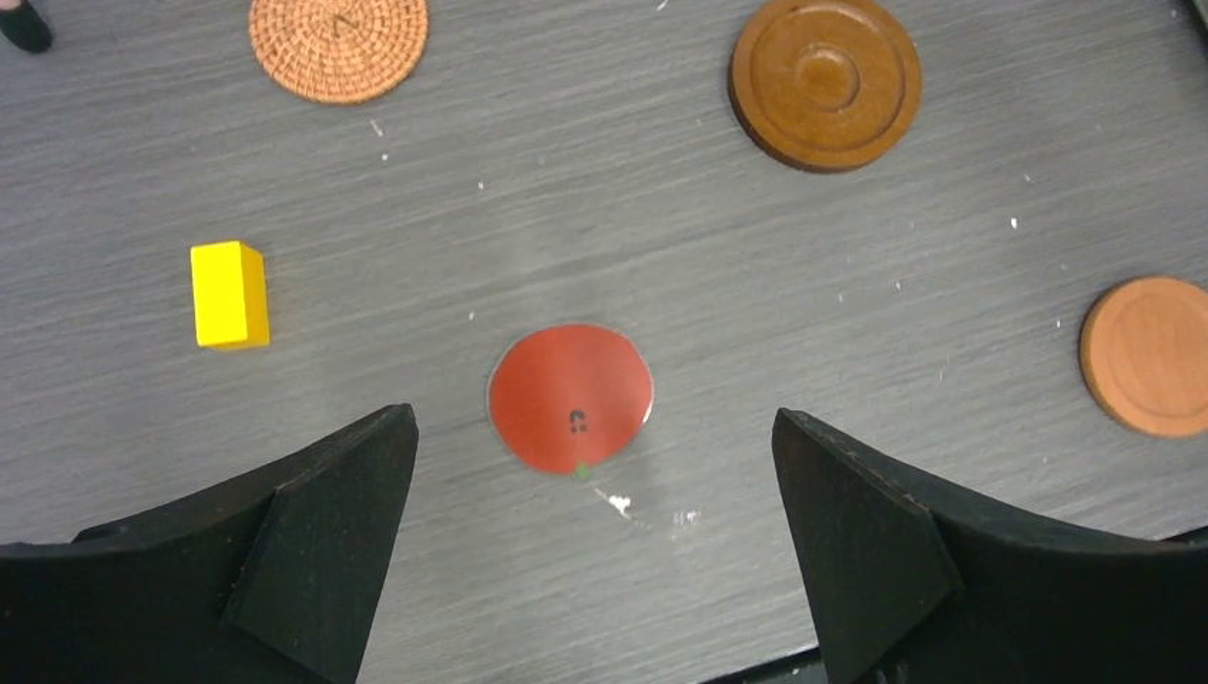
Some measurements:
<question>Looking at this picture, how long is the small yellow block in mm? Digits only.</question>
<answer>53</answer>
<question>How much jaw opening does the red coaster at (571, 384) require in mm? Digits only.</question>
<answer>85</answer>
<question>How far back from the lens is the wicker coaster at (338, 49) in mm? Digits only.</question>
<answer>342</answer>
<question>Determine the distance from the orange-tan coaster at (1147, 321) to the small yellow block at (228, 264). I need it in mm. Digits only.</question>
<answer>497</answer>
